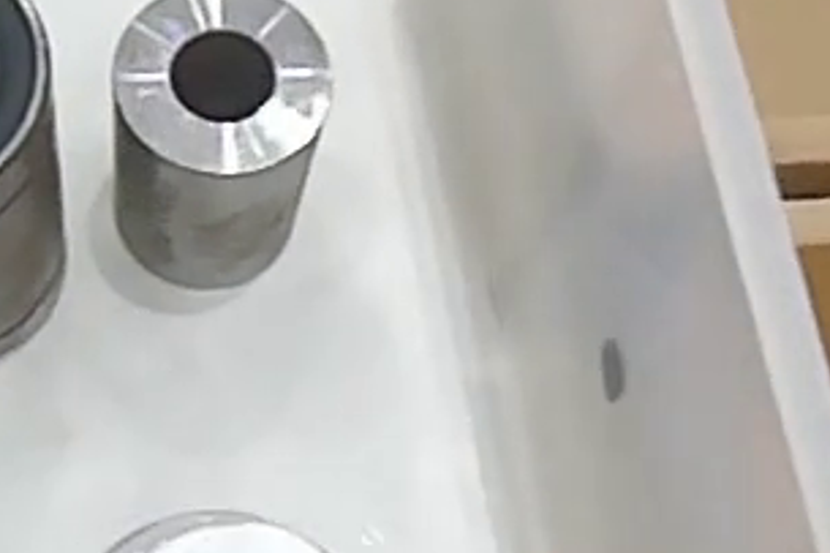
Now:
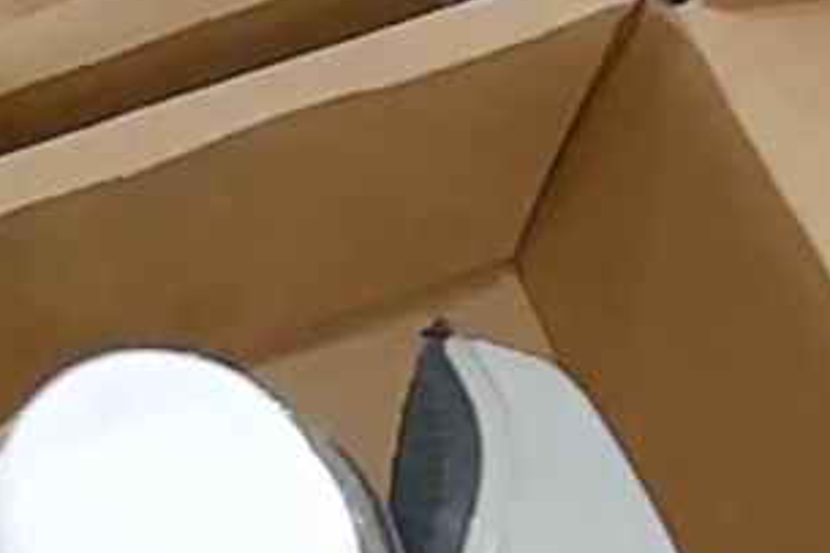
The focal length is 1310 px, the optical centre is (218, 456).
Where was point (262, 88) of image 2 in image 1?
out of view
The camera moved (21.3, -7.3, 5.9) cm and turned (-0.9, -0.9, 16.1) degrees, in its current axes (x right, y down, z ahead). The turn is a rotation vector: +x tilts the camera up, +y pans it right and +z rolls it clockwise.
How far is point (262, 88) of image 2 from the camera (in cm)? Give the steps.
Same point in image 1: out of view, so can't triangulate
Estimated depth ≈ 14.4 cm
